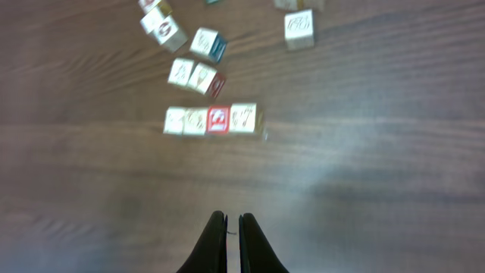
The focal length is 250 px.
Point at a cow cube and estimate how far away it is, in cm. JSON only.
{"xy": [208, 48], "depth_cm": 30.8}
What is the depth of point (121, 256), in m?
0.350
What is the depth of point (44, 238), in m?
0.410
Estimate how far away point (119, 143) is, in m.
0.378
